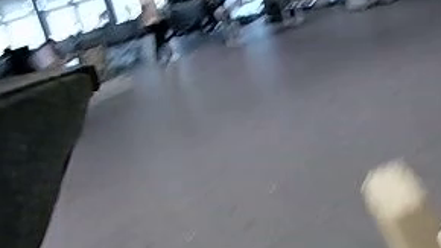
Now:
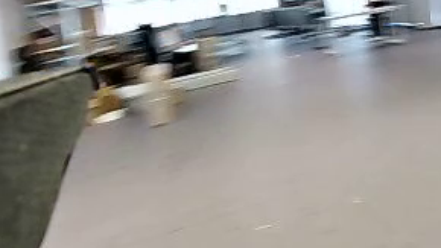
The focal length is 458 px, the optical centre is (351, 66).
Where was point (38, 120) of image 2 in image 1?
on the gripper
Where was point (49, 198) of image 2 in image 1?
on the gripper
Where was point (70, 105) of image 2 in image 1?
on the gripper
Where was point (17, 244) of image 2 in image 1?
on the gripper
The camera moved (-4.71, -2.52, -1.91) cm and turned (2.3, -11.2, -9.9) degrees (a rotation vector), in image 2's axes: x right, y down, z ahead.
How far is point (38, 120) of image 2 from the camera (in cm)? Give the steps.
In image 1: it moves with the camera, so can't triangulate
Estimated depth ≈ 7.8 cm
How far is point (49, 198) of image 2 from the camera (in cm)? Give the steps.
In image 1: it moves with the camera, so can't triangulate
Estimated depth ≈ 8.3 cm
